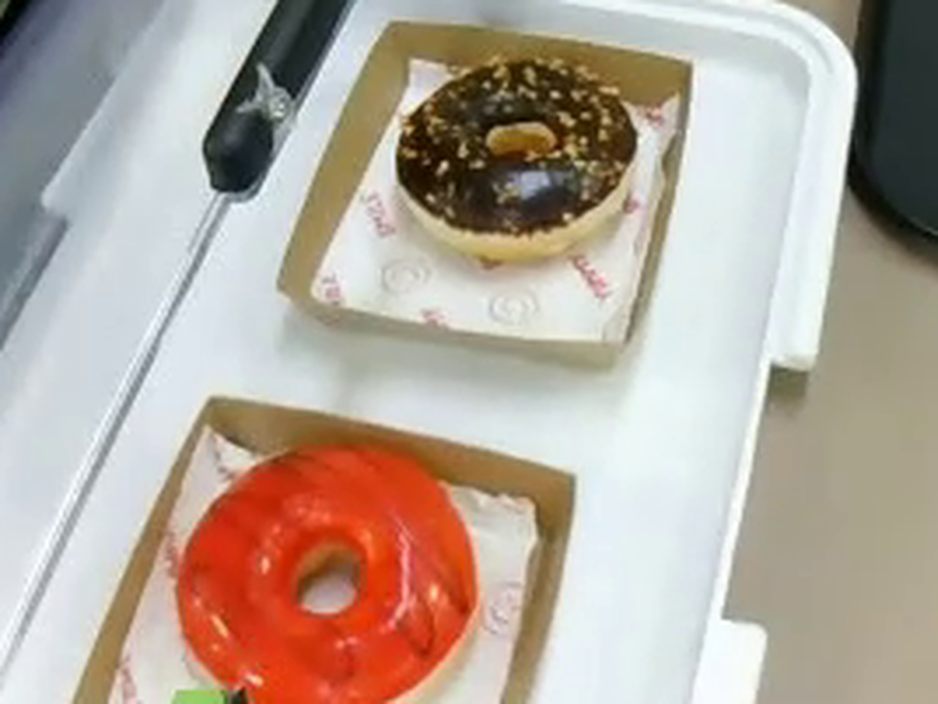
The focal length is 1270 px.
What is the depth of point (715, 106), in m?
0.525
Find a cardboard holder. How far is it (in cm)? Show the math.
Pixel: (652, 78)
Edge pixels: (323, 159), (668, 219)
Apparent span = √((668 − 323)² + (219 − 159)²) = 350 px
Physical span ≈ 13.6 cm
Depth = focal length × physical span / apparent span = 1270 × 13.6 / 350 = 49.3 cm
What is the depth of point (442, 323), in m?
0.442
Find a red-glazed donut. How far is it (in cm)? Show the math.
Pixel: (309, 509)
Edge pixels: (180, 584), (477, 584)
Apparent span = 477 − 180 = 297 px
Physical span ≈ 9.3 cm
Depth = focal length × physical span / apparent span = 1270 × 9.3 / 297 = 39.8 cm
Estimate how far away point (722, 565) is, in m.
0.394
